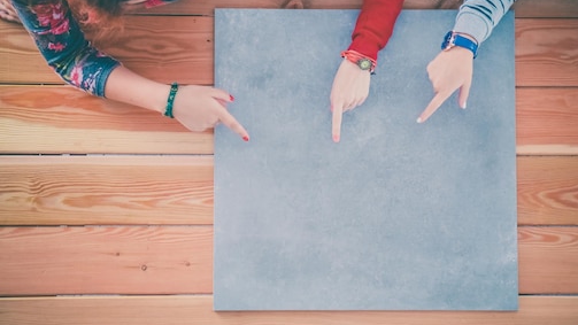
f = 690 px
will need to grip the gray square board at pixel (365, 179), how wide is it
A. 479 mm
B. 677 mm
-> B. 677 mm
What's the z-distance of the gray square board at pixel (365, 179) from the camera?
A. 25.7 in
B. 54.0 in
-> B. 54.0 in
